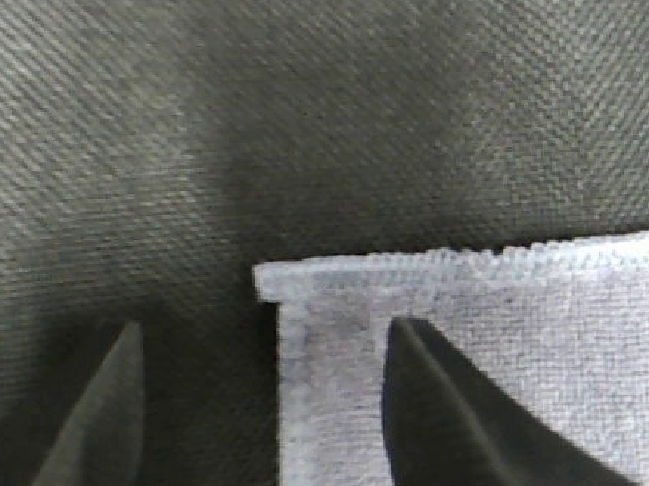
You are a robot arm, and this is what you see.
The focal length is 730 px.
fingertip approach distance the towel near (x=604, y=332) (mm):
15
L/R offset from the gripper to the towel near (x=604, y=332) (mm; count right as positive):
+64
